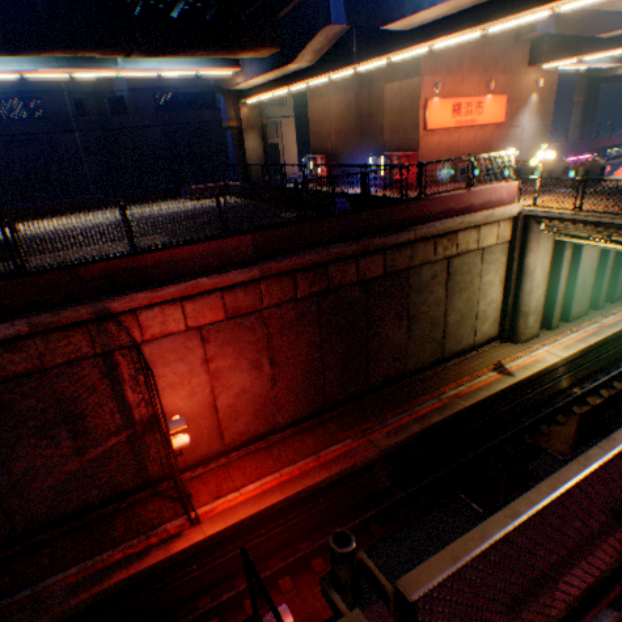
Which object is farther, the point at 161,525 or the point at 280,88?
the point at 280,88

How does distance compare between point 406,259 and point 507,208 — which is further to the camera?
point 507,208

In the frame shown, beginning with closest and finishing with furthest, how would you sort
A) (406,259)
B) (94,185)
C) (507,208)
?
(406,259) → (507,208) → (94,185)

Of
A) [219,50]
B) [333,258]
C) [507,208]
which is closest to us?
[333,258]

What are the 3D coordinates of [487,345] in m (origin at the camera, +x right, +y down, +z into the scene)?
(8.17, 1.65, 19.58)

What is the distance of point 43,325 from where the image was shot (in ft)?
32.3

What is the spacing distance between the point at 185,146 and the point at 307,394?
35.0 metres

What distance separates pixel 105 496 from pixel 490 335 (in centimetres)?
1692

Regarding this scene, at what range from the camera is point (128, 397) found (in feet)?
38.1

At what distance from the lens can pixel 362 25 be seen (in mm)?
17077

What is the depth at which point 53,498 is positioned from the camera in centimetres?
1127

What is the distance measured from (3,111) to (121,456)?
35.7m

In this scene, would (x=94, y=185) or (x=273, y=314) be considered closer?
(x=273, y=314)

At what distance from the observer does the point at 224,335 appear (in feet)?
41.4

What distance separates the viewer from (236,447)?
14005 mm

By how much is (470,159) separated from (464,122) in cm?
1145

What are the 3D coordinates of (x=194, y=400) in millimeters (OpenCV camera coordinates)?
(-3608, 2784, 12708)

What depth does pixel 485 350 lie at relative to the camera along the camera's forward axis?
19428mm

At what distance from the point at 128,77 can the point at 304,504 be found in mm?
39325

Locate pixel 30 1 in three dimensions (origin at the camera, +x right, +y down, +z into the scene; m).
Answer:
(-11.19, -12.24, 17.02)

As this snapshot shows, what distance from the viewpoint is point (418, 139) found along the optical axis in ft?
80.6

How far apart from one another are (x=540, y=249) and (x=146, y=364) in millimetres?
16478

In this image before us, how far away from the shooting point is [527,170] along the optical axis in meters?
23.5
